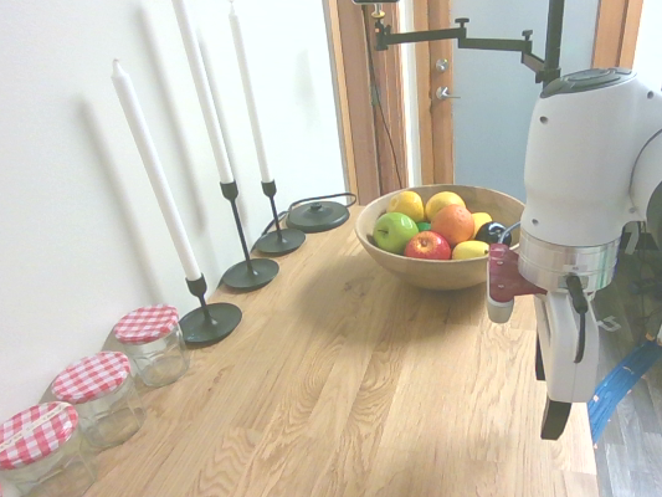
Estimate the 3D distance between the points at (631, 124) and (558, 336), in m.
0.172
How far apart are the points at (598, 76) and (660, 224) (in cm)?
12.5
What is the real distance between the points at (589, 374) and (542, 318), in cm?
9.1
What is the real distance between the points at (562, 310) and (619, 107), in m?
0.165
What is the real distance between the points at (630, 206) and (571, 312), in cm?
10.2
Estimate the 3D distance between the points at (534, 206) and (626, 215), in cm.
7.7
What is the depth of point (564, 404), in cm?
46.9
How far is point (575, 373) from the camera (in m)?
0.399
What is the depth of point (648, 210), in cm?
36.6
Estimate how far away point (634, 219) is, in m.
0.418
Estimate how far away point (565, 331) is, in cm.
39.4
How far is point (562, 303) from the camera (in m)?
0.419
